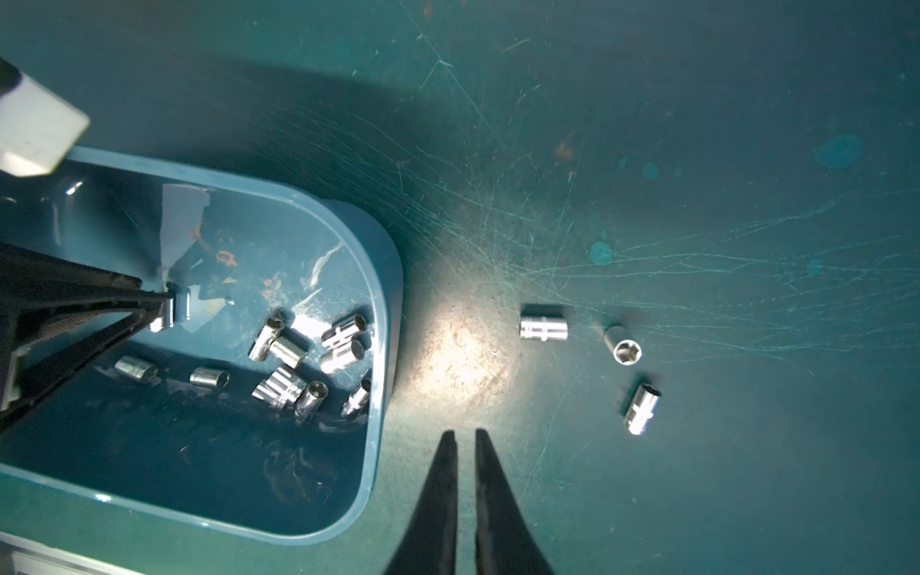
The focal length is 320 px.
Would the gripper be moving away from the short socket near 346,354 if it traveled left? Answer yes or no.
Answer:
no
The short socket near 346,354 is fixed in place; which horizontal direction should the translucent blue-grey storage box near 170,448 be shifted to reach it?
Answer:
right
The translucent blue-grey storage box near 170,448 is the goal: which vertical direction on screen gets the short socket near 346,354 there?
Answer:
down
